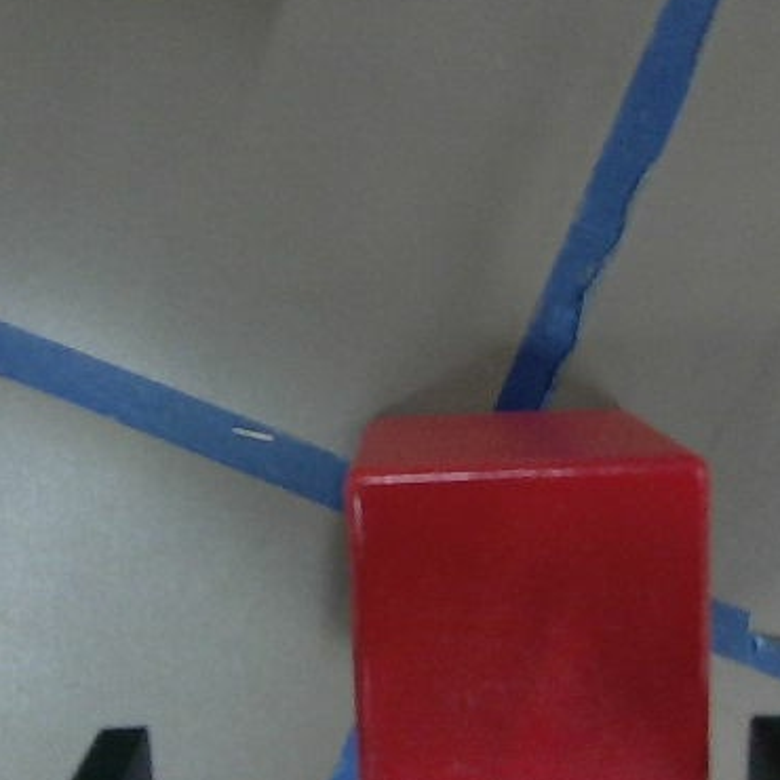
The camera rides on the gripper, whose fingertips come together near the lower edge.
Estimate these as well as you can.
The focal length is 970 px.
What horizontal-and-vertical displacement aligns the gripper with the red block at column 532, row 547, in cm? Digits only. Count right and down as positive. 1.0, -3.9
